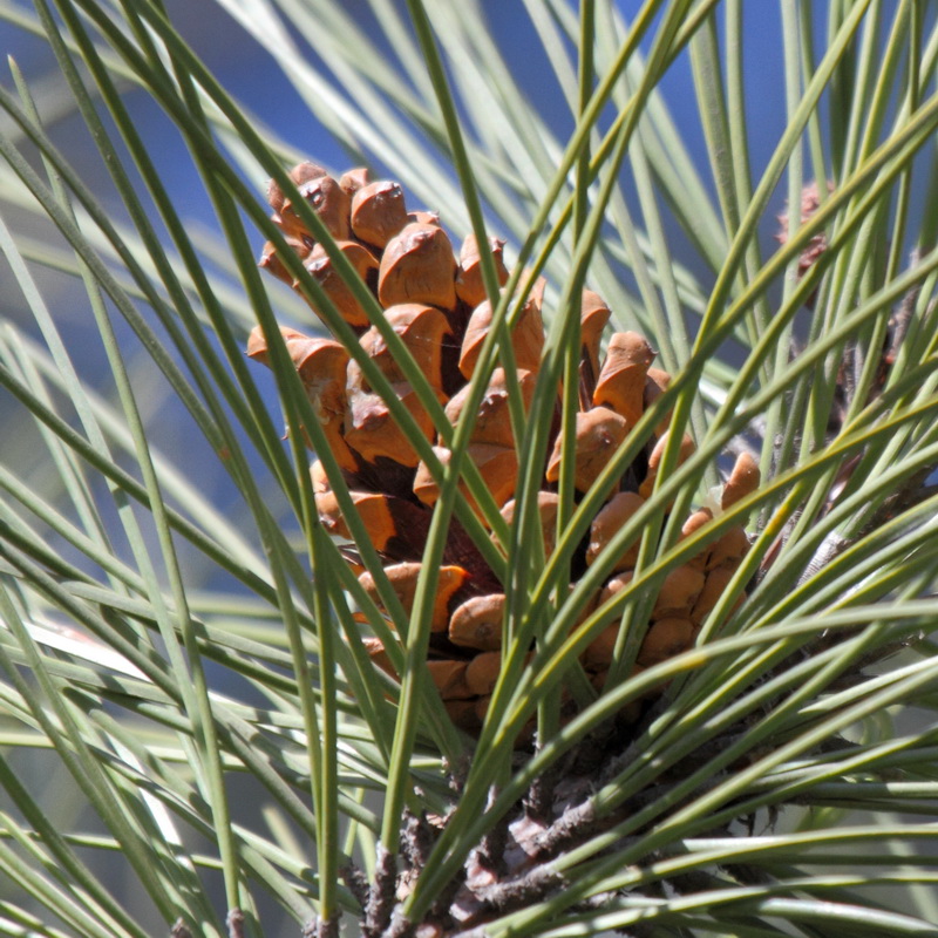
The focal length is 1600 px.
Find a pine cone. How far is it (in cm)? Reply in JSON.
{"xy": [450, 360], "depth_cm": 24.4}
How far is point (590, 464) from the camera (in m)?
0.229
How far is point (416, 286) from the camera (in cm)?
24.3
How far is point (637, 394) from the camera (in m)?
0.238
